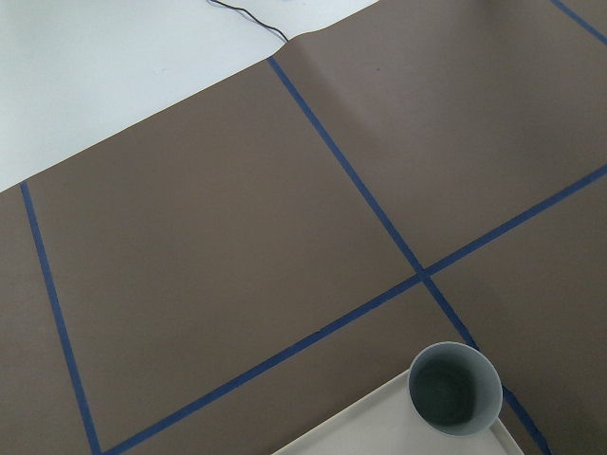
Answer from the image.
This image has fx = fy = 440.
| pixel column 44, row 114 camera range (m) | 0.814 |
| estimated depth of pixel column 557, row 224 (m) | 0.500 |
| pixel column 473, row 317 depth from viewpoint (m) | 0.471 |
